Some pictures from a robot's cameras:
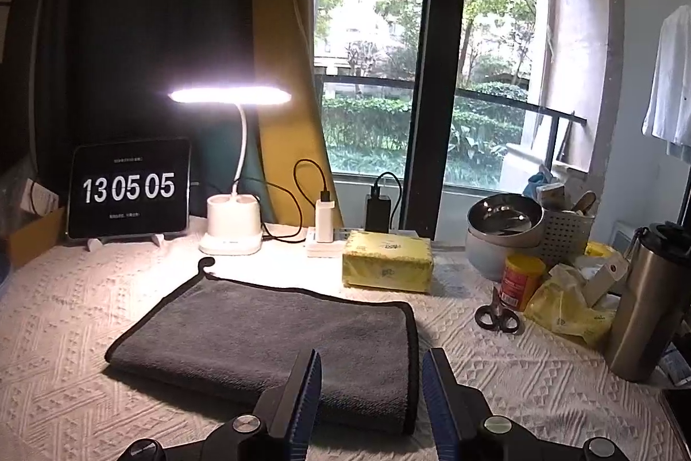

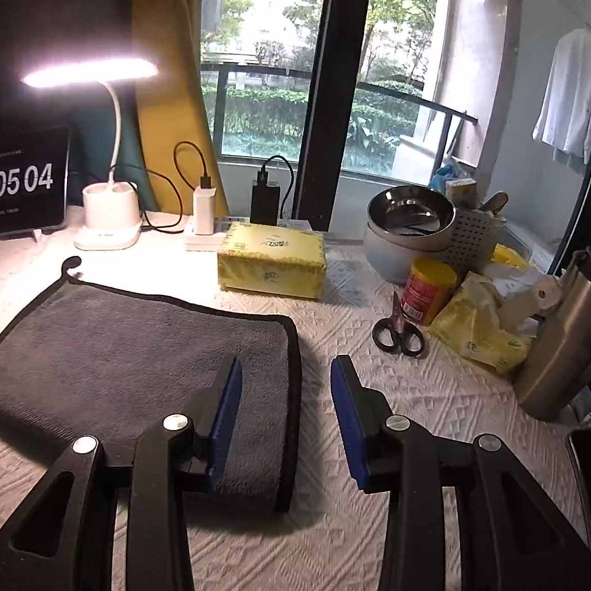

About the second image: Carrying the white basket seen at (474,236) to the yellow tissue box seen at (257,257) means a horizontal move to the left in the frame.
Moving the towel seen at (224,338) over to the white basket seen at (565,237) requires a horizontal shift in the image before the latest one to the right.
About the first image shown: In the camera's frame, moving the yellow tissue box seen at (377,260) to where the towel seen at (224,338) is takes 16 cm to the left, 8 cm down and 13 cm back.
